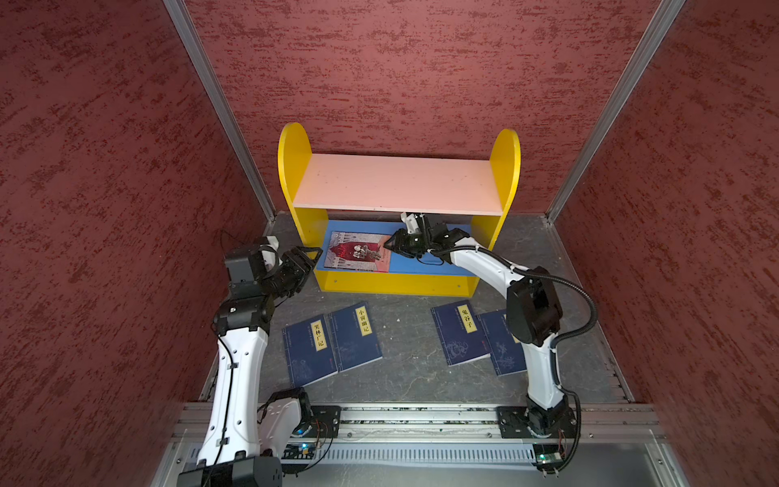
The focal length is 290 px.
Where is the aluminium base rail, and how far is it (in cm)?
(620, 425), 76.9 cm
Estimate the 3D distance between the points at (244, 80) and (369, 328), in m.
0.823
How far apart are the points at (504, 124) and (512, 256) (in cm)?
48.1
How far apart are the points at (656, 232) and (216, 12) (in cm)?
126.0
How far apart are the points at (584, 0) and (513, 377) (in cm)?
98.7
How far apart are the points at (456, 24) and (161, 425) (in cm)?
122.5
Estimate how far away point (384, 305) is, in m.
0.971
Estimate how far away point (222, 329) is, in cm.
47.5
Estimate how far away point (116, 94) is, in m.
0.581
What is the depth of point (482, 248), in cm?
65.1
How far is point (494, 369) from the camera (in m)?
0.843
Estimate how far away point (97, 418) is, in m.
0.550
